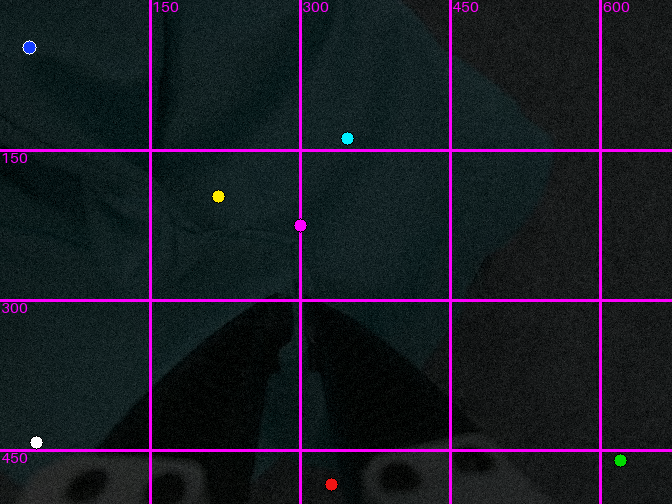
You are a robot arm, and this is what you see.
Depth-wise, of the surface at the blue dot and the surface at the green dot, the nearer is the surface at the blue dot.
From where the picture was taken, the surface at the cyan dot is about 161 mm away.
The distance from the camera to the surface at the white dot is 144 mm.
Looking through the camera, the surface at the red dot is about 187 mm away.
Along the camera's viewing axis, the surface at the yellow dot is 159 mm out.
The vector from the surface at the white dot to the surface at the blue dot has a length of 114 mm.
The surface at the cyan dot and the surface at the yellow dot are 47 mm apart.
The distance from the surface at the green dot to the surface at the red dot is 151 mm.
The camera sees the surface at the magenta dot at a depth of 159 mm.
